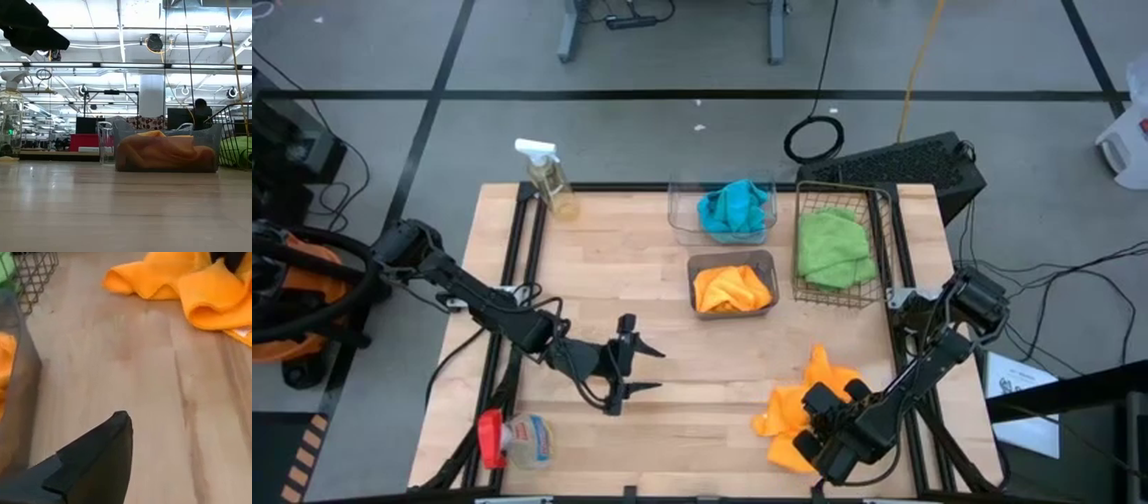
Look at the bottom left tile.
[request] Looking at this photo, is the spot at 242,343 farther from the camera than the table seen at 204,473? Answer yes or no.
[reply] Yes
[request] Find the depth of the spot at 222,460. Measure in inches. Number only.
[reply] 10.1
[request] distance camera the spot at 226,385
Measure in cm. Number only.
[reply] 30.6
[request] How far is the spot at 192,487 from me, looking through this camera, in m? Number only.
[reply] 0.248
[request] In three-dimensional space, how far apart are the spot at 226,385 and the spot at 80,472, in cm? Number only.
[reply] 26.0
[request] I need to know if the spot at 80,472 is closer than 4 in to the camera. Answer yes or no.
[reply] Yes
